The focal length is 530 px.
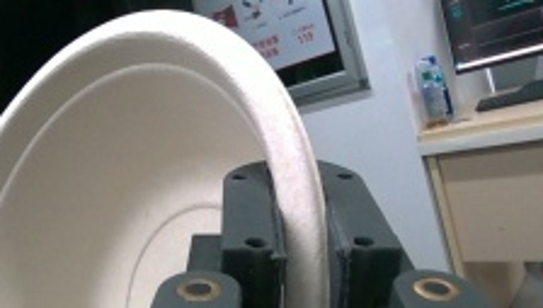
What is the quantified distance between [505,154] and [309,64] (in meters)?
0.633

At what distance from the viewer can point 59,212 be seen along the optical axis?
0.198m

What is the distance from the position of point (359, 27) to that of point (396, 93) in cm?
21.9

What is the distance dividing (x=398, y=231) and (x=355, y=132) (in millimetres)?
348

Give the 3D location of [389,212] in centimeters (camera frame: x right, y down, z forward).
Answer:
(37.3, 18.8, 170.2)

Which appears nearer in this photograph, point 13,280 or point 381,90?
point 13,280

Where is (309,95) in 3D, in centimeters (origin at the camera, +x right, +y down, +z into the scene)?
(11.9, -18.7, 172.4)

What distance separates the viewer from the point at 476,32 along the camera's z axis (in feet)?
5.874

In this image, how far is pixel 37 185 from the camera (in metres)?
0.197

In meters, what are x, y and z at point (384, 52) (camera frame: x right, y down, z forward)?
(0.323, -0.293, 1.553)

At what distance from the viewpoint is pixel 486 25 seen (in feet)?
5.799

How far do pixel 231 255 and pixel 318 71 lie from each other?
5.372 feet

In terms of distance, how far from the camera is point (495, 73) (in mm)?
2142

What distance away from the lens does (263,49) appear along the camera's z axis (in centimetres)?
177.8

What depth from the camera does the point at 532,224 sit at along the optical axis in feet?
4.851

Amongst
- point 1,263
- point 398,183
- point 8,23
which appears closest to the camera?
point 1,263

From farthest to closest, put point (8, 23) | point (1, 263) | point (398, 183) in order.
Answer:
1. point (398, 183)
2. point (8, 23)
3. point (1, 263)

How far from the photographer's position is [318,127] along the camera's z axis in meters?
1.758

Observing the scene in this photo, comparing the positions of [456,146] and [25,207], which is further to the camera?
[456,146]

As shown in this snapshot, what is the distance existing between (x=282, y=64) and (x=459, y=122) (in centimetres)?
58.1

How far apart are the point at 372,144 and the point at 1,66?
110.2 centimetres

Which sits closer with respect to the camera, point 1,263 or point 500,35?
point 1,263

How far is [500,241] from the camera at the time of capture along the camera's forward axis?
5.074 ft
